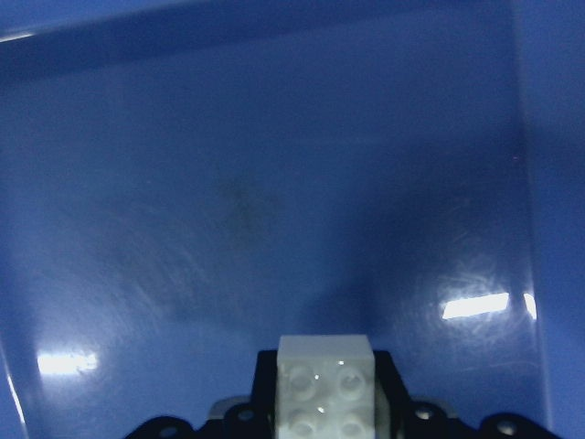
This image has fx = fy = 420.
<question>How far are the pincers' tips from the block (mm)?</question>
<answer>15 mm away.</answer>
